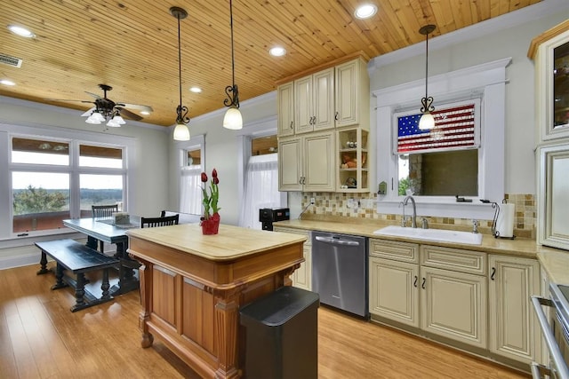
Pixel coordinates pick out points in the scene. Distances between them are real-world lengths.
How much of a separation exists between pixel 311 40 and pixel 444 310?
9.04 ft

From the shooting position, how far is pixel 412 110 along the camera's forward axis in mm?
2955

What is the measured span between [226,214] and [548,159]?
438 cm

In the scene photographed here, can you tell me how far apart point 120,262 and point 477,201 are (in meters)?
4.13

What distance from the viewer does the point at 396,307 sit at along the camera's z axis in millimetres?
2428

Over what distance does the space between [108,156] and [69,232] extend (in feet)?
5.35

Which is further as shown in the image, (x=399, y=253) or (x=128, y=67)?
(x=128, y=67)

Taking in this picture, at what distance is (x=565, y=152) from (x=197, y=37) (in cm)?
312

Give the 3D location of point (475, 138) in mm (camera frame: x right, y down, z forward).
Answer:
(1870, -506, 2572)

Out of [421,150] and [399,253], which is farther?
[421,150]

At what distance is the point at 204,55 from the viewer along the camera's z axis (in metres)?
2.95

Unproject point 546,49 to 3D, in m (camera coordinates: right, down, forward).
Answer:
(1.92, -1.03, 1.92)

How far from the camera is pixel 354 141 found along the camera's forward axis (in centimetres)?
320

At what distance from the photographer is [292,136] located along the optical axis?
351 centimetres

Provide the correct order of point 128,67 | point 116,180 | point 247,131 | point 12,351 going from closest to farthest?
point 12,351 → point 128,67 → point 247,131 → point 116,180

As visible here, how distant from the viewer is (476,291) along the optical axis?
203cm

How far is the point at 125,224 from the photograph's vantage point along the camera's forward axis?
3.83 meters

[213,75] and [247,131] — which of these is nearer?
[213,75]

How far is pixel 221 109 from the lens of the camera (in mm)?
5043

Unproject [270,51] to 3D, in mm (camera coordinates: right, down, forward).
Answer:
(-151, -1505, 2865)

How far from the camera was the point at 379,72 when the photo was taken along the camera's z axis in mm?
3094

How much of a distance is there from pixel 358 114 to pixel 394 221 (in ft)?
4.17

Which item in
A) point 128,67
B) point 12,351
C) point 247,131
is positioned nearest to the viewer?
point 12,351
